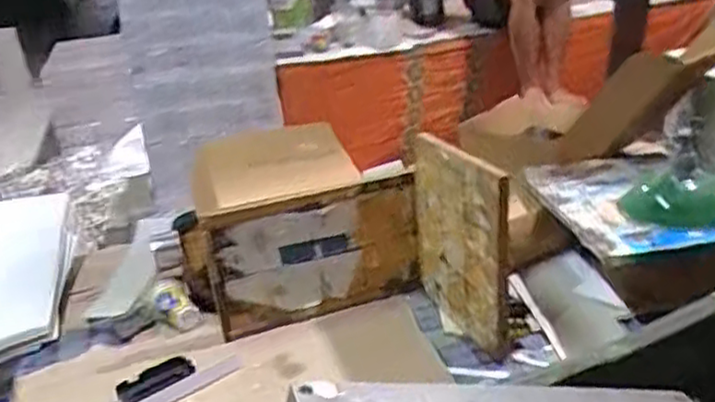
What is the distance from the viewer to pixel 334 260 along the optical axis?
3.885 feet

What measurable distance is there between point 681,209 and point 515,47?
5.870ft

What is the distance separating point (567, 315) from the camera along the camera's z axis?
3.731 feet

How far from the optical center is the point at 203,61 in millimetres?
2771

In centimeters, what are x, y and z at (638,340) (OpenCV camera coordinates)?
(35.5, 17.6, 90.1)

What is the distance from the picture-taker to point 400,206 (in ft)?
3.92

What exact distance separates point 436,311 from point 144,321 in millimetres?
497

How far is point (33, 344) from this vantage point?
116.0cm

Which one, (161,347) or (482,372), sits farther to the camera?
(161,347)

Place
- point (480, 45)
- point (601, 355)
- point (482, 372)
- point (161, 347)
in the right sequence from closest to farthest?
point (601, 355) → point (482, 372) → point (161, 347) → point (480, 45)

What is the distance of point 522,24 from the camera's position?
273.9cm

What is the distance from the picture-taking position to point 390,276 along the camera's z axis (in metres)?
1.24

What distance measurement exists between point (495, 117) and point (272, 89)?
133.1 centimetres

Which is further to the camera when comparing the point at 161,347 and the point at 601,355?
the point at 161,347

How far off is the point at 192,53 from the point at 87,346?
1771 mm

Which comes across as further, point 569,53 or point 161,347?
point 569,53

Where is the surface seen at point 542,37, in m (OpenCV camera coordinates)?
(0.724, -0.641, 2.797)

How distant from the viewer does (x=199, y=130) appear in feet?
9.44

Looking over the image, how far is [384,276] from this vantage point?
4.057ft

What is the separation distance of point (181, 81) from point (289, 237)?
1830 mm

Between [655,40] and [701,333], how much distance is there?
1.95 metres

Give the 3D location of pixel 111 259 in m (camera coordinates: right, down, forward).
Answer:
(-0.522, 0.124, 1.517)

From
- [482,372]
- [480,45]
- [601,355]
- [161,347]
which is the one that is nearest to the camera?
[601,355]
